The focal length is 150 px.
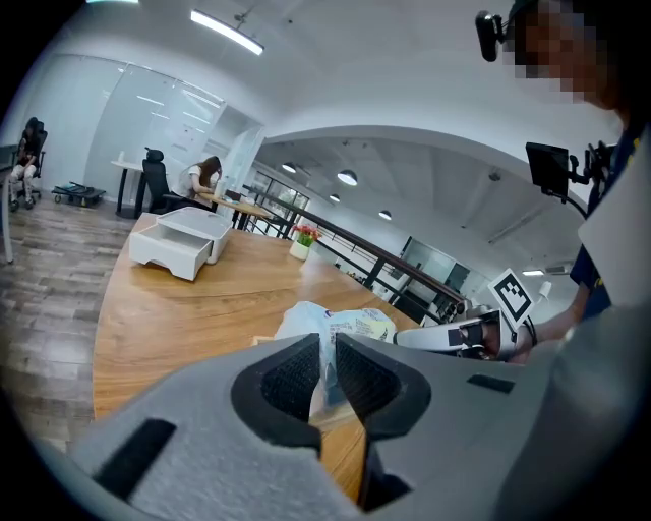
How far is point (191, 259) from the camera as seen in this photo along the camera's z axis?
262 mm

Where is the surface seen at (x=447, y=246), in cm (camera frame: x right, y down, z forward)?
(495.2, -50.0, 524.0)

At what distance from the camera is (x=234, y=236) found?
0.66 metres

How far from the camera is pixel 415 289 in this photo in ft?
20.18

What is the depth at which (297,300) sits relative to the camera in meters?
0.45

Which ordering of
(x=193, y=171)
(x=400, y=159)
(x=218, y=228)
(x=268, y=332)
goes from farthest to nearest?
(x=400, y=159), (x=193, y=171), (x=218, y=228), (x=268, y=332)

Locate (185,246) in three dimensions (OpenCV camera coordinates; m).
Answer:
(-0.408, -0.036, 0.358)

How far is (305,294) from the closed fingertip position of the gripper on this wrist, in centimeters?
40.4

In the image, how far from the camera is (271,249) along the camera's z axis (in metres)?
0.73

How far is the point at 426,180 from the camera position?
12.461 ft

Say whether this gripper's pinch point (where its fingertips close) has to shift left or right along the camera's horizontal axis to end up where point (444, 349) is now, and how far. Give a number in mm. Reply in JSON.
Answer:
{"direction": "right", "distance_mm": 120}

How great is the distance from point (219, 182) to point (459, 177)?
4.87 m

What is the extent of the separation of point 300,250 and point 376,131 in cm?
164.7

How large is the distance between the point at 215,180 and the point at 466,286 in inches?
346.88

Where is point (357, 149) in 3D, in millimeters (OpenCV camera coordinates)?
(960, -3233, 3882)

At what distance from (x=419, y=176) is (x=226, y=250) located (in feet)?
17.06

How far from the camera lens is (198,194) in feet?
4.21

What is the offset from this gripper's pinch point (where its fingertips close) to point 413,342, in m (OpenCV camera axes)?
(0.092, 0.041, 0.037)

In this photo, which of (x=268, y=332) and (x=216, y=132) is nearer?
(x=268, y=332)

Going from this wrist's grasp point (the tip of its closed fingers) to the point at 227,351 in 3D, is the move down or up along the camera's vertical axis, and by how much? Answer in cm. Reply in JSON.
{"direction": "down", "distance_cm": 9.8}

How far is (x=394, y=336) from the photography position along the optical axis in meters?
0.17

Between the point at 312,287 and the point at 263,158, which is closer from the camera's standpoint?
the point at 312,287

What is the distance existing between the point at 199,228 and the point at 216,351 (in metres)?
0.37

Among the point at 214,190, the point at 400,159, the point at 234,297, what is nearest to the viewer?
the point at 234,297

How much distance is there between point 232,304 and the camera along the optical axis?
0.996ft

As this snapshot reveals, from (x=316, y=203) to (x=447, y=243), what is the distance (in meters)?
5.79

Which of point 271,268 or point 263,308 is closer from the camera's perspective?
point 263,308
